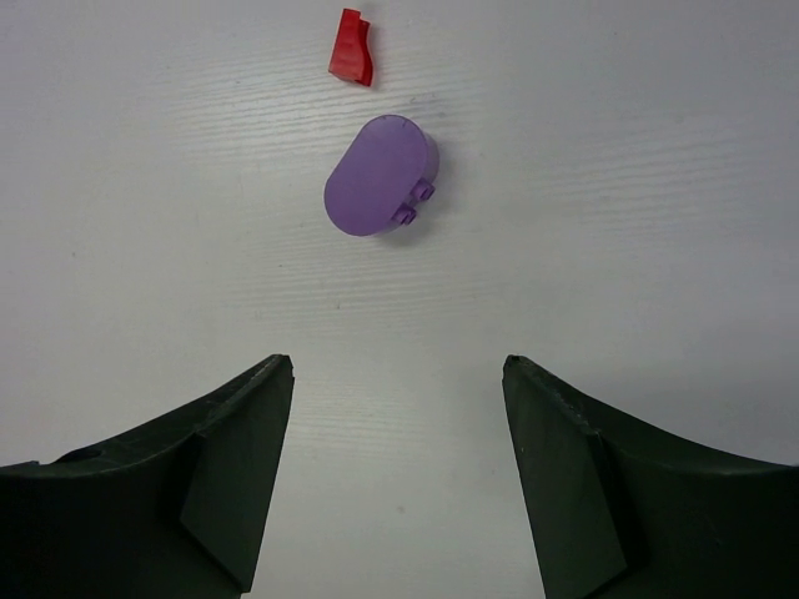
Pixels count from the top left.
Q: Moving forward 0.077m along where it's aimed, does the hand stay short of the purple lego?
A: Yes.
